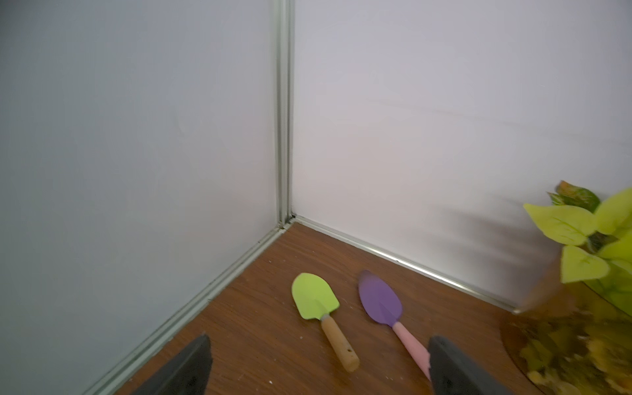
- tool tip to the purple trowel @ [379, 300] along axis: 23.1 cm
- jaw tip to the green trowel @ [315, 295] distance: 31.8 cm
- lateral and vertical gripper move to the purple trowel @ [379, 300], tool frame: 11.3 cm right, 22.3 cm down
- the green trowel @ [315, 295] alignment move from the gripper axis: 0.2 cm left, 21.5 cm down
